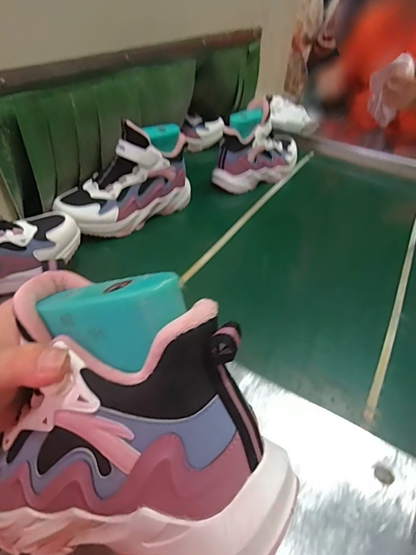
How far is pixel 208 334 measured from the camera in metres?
0.179

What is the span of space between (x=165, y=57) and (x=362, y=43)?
828 mm

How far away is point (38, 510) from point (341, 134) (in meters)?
1.409

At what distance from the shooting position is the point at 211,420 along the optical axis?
180mm

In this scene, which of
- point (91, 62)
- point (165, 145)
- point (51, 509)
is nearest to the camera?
point (51, 509)

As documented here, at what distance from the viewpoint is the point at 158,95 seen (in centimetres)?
73.7

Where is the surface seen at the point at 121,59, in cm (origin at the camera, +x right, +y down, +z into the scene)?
(-14.5, -36.6, 63.7)

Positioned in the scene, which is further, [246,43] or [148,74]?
[246,43]

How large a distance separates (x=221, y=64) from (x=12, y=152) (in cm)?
56.0

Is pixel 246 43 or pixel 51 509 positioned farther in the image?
pixel 246 43

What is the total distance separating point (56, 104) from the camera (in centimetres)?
56.8

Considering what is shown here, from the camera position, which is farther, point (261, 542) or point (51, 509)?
point (51, 509)

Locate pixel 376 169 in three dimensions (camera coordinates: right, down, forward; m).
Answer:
(0.445, -0.286, 1.001)

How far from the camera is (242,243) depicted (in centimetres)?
68.4

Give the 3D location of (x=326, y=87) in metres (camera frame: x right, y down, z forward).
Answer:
(0.409, -0.655, 1.311)

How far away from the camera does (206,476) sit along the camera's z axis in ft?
0.590

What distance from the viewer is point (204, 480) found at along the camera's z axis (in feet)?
0.590

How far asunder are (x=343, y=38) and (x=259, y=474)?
1.522 m

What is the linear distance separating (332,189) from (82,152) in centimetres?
67.2

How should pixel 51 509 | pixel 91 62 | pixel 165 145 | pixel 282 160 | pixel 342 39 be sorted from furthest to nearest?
1. pixel 342 39
2. pixel 282 160
3. pixel 165 145
4. pixel 91 62
5. pixel 51 509

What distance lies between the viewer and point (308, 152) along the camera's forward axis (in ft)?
3.373

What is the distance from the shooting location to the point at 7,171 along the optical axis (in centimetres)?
52.7

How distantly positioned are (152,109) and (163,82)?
55 mm
